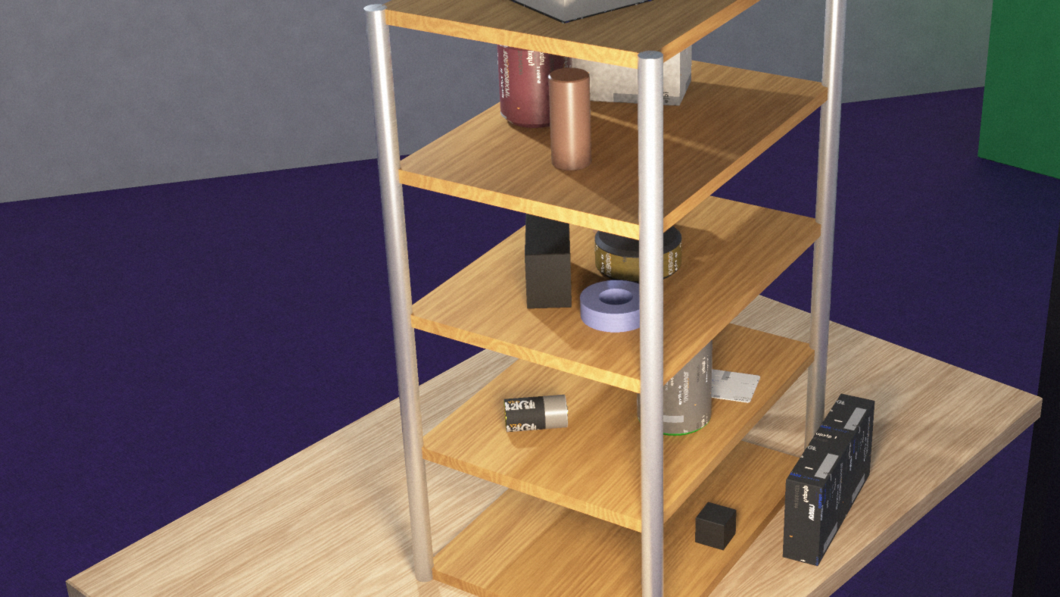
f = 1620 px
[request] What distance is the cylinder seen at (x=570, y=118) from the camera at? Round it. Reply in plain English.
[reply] 141 cm.
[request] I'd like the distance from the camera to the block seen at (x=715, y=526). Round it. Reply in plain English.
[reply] Approximately 166 cm.
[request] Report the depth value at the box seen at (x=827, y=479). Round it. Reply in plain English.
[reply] Roughly 163 cm.
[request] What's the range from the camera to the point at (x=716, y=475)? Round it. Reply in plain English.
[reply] Around 179 cm.
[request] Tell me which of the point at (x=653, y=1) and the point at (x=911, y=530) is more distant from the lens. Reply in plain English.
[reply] Farther: the point at (x=911, y=530)
